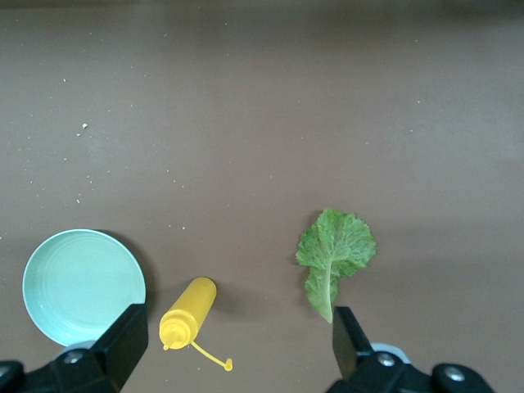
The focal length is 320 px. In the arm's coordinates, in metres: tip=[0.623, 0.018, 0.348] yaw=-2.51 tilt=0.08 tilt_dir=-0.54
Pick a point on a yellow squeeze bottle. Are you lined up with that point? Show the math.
Yellow squeeze bottle: at (181, 323)
Where the gripper would land: (262, 225)
Gap right in the image ≈ -0.094 m
Gap up in the image ≈ -0.098 m
Image right, in the arm's axes = (cos(yaw), sin(yaw)) = (cos(-2.51), sin(-2.51)) = (-0.807, -0.590)
Image up, in the arm's axes = (-sin(yaw), cos(yaw)) = (0.590, -0.807)
Move = gap right × image right + gap up × image up = -0.094 × (-0.807, -0.590) + (-0.098) × (0.590, -0.807) = (0.018, 0.135) m
Goal = tip + move = (0.623, 0.018) + (0.018, 0.135) = (0.641, 0.153) m
Length of the move = √(0.018² + 0.135²) = 0.136 m
Lined up (within 0.02 m)? 0.136 ≥ 0.02, so no
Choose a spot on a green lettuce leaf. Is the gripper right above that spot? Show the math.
Green lettuce leaf: at (337, 246)
Where the gripper would land: (262, 225)
Gap right in the image ≈ 0.118 m
Gap up in the image ≈ -0.030 m
Image right, in the arm's axes = (cos(yaw), sin(yaw)) = (cos(-2.51), sin(-2.51)) = (-0.807, -0.590)
Image up, in the arm's axes = (-sin(yaw), cos(yaw)) = (0.590, -0.807)
Move = gap right × image right + gap up × image up = 0.118 × (-0.807, -0.590) + (-0.030) × (0.590, -0.807) = (-0.113, -0.045) m
Goal = tip + move = (0.623, 0.018) + (-0.113, -0.045) = (0.510, -0.027) m
Length of the move = √((-0.113)² + (-0.045)²) = 0.122 m
Lined up (within 0.02 m)? 0.122 ≥ 0.02, so no
